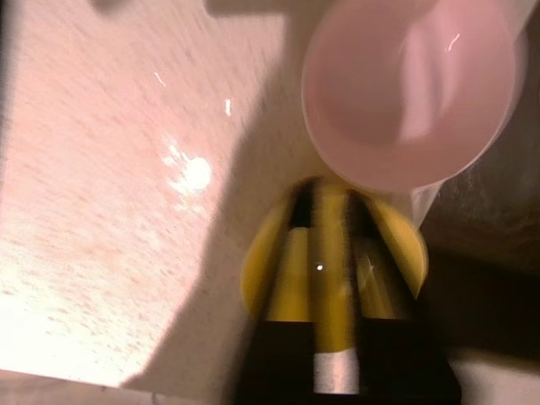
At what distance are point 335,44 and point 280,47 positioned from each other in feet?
0.11

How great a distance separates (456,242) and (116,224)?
455 millimetres

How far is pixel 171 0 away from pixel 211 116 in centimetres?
7.0

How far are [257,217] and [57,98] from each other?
0.15 metres

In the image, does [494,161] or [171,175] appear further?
[494,161]

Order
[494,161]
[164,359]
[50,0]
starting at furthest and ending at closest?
[494,161], [164,359], [50,0]

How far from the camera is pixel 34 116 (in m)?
0.27

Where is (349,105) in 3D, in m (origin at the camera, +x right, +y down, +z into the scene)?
(0.050, -0.061, 0.268)

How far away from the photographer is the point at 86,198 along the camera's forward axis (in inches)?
11.63

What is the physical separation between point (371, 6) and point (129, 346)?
0.30 meters

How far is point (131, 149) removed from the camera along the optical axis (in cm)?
28.6

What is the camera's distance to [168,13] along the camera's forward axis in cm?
25.3

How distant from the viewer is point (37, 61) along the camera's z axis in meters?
0.26

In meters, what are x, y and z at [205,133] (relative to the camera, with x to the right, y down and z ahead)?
(-0.042, -0.045, 0.283)

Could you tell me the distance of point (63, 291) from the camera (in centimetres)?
31.9

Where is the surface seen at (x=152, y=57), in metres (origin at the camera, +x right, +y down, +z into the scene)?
(-0.071, -0.088, 0.264)

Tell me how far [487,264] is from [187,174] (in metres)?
0.48

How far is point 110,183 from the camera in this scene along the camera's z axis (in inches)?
11.55

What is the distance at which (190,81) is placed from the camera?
0.27m

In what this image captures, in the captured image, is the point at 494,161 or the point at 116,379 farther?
the point at 494,161

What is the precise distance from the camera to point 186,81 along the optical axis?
27.0 cm

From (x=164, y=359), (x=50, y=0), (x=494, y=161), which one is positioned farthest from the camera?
(x=494, y=161)

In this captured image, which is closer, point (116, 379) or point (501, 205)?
point (116, 379)
